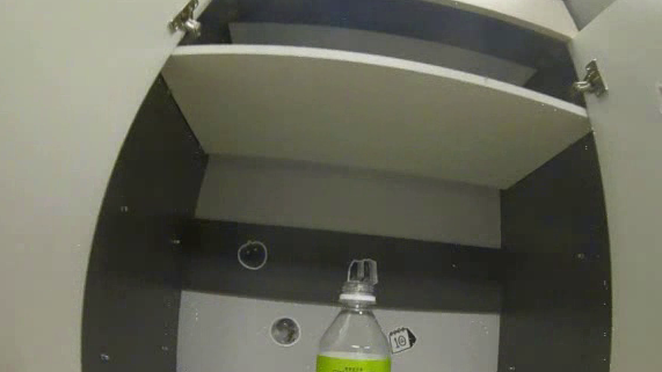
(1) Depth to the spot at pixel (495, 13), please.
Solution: Roughly 40.3 cm.
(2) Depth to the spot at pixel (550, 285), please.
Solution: Roughly 36.0 cm.
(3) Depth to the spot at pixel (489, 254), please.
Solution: Roughly 49.8 cm.
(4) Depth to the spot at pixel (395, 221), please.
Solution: Roughly 51.5 cm.
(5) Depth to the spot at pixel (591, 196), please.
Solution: Roughly 32.1 cm.
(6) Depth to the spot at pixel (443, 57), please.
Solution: Roughly 50.0 cm.
